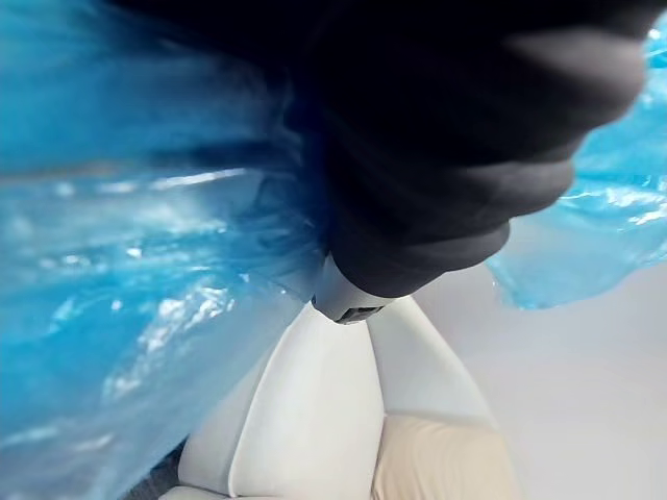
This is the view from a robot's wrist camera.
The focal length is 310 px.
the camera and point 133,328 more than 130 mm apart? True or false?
false
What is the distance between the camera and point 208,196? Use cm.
8.6 cm
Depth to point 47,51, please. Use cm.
6.0 cm
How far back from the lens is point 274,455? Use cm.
49.9 cm
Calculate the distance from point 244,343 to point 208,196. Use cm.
5.4 cm
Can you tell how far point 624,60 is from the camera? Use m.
0.046 m
